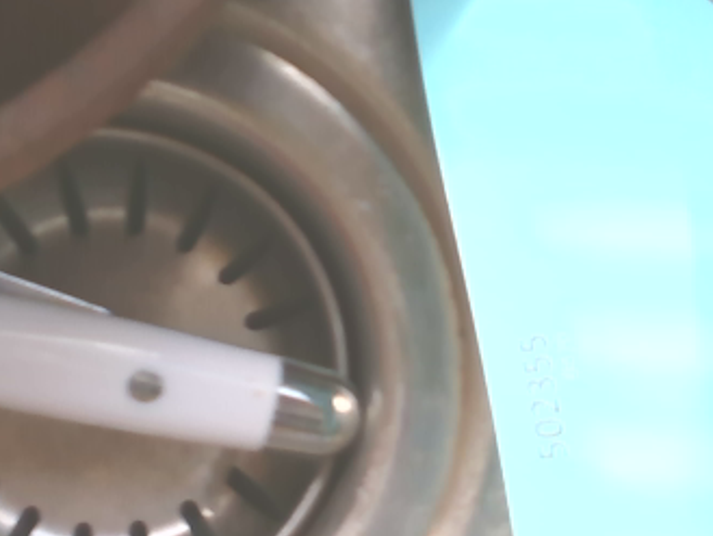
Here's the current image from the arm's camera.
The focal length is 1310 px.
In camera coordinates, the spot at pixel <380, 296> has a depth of 197 millimeters.
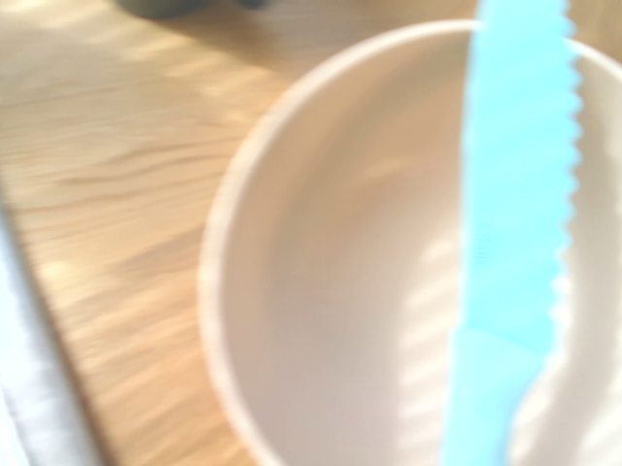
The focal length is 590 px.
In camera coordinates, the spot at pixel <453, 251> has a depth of 253 millimeters.
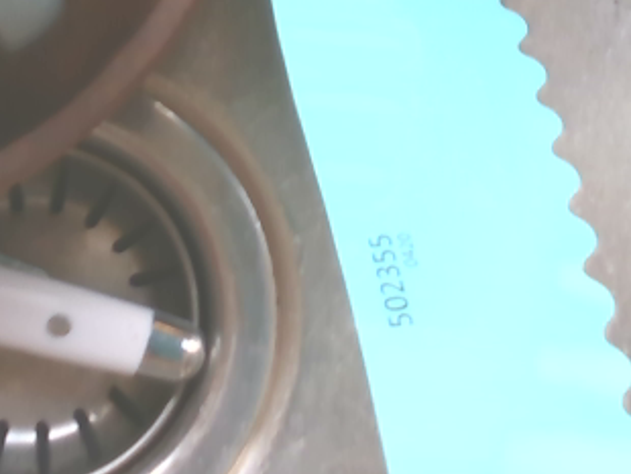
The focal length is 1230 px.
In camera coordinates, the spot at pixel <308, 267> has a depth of 272 millimeters.
